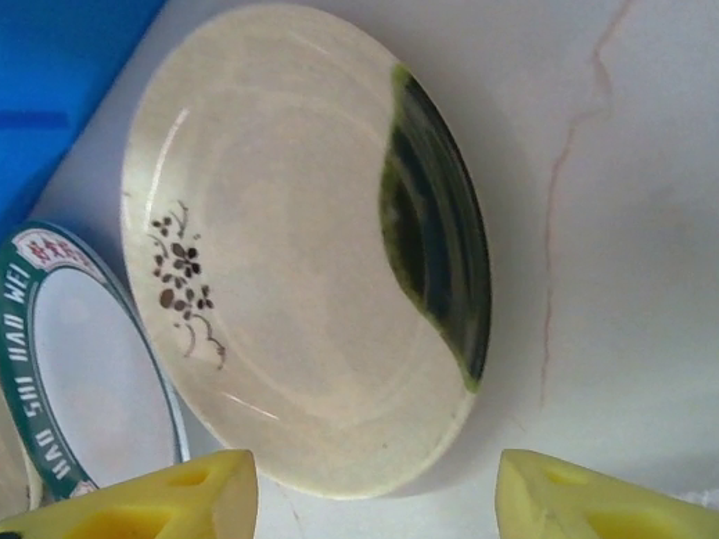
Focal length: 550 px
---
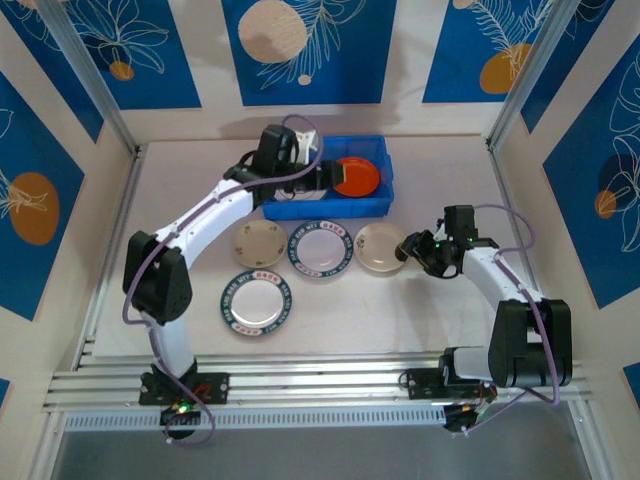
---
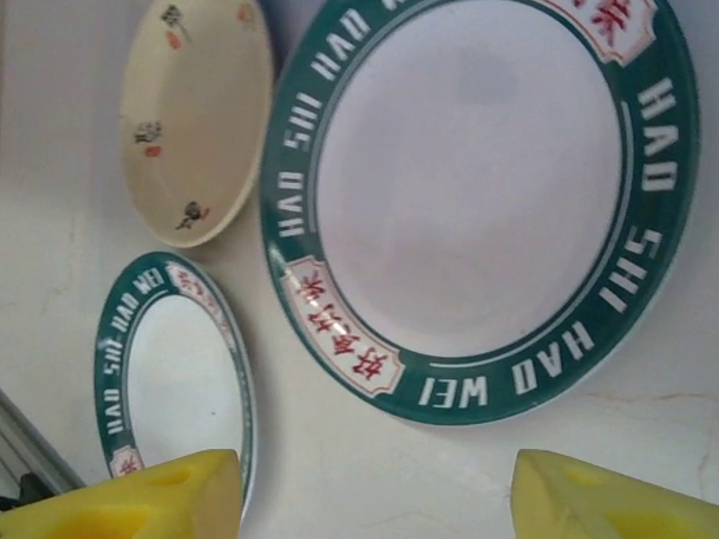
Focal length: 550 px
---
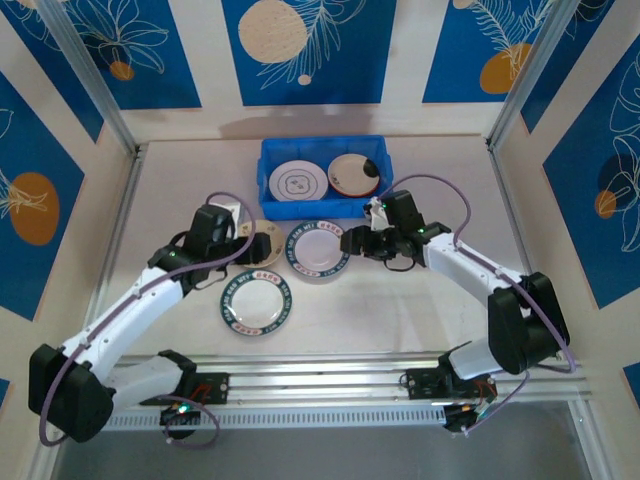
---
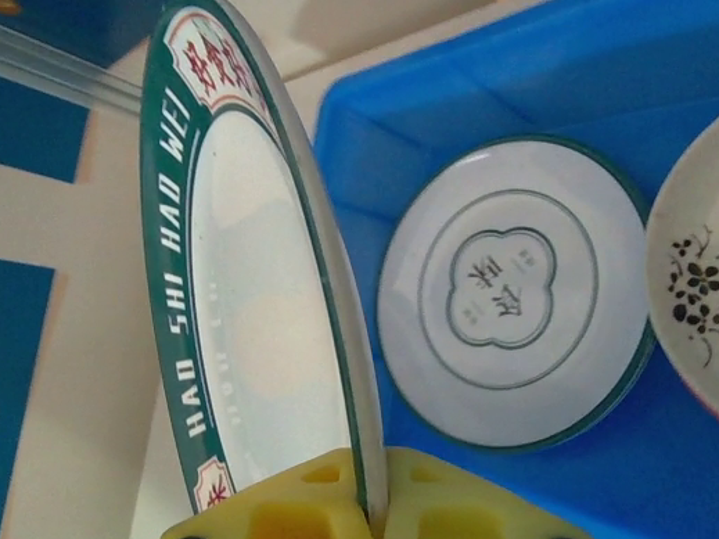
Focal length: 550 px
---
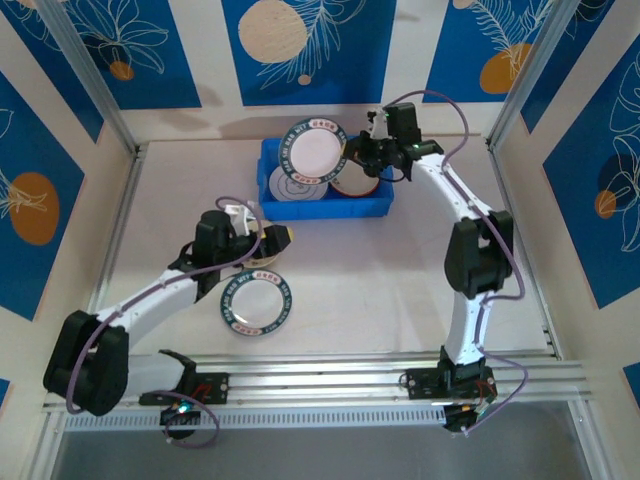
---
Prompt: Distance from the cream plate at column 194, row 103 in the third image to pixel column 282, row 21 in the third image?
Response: Looks like 3.1 inches.

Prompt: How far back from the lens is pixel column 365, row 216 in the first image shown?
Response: I'd say 6.5 inches.

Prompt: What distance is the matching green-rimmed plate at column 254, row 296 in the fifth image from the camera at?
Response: It's 6.6 inches away.

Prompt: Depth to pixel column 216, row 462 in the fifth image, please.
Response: Approximately 7.9 inches.

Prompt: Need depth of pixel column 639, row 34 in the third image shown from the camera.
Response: About 6.0 inches.

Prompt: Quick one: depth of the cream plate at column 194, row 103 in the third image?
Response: The camera is 12.7 inches from the cream plate at column 194, row 103 in the third image.

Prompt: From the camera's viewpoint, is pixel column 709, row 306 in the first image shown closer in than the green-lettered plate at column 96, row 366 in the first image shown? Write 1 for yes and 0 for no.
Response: 1

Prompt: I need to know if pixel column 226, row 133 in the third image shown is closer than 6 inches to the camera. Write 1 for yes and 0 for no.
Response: 0

